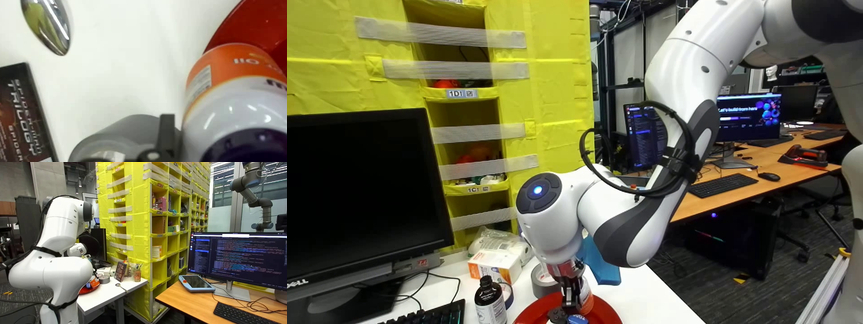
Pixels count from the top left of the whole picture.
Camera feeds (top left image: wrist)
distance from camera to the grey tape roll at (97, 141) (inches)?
Roughly 9.8 in
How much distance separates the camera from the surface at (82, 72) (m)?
Roughly 0.314 m
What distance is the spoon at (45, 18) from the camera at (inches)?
Roughly 12.5 in
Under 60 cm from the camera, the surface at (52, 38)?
Yes
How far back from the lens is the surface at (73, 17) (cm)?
Roughly 30.7 cm
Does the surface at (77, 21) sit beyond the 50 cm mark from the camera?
No
